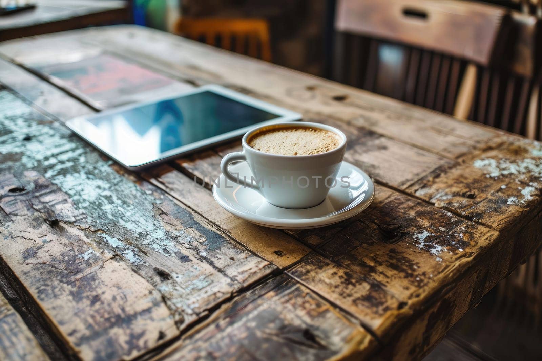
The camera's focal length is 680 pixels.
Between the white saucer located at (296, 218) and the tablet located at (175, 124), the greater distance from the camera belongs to the tablet.
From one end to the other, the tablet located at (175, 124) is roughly 10.6 inches.
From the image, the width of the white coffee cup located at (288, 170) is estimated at 4.1 inches.
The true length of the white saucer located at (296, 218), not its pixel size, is 5.5 inches.
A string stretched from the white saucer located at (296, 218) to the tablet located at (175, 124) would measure 11.0 inches.
